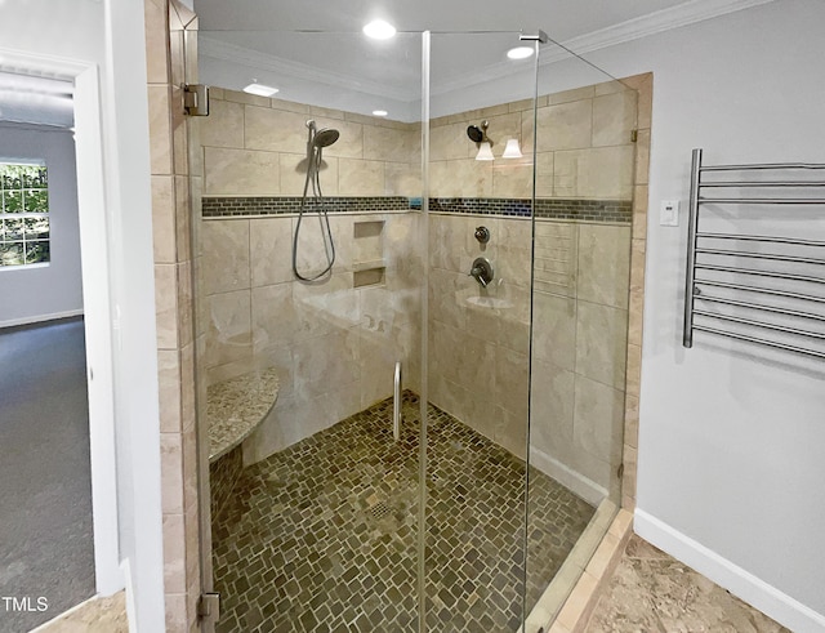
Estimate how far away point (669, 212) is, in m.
1.940
